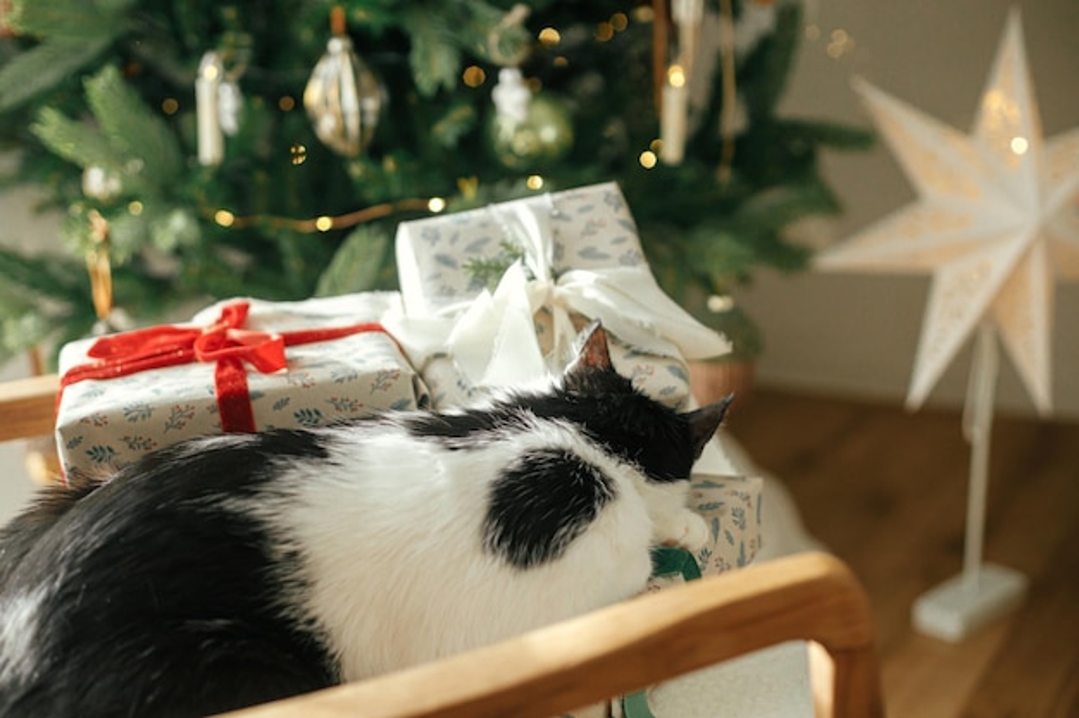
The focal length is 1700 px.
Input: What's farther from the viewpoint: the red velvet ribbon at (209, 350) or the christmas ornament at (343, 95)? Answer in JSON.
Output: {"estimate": "christmas ornament"}
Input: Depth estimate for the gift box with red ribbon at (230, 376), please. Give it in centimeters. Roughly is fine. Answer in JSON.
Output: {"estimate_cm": 112}
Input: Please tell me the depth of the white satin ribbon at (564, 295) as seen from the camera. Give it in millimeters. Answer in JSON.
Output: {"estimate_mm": 1185}
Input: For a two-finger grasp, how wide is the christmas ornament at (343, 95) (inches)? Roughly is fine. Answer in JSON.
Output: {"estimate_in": 3}
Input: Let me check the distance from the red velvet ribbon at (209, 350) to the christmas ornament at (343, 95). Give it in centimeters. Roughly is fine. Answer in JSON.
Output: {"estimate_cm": 46}
